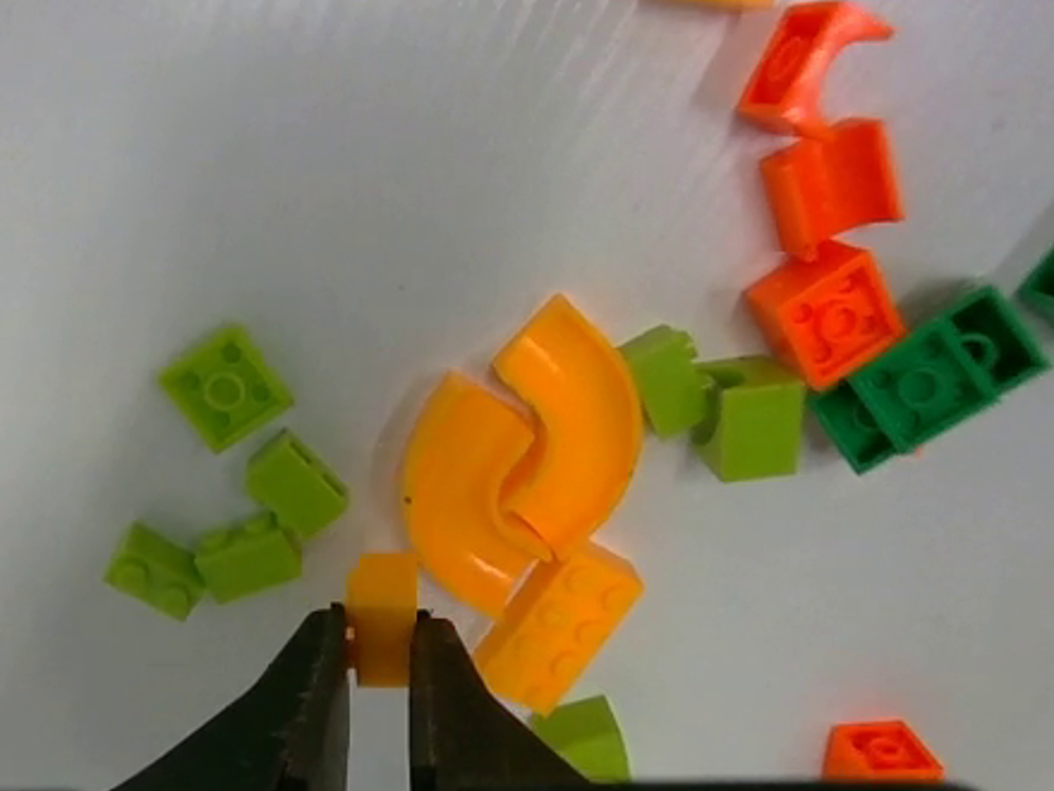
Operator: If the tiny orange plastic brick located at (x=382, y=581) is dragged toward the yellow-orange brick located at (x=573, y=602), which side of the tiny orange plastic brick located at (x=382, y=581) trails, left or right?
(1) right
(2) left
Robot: 2
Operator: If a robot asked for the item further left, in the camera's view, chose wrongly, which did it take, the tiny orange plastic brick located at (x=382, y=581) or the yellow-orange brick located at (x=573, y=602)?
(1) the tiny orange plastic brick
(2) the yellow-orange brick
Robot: 2
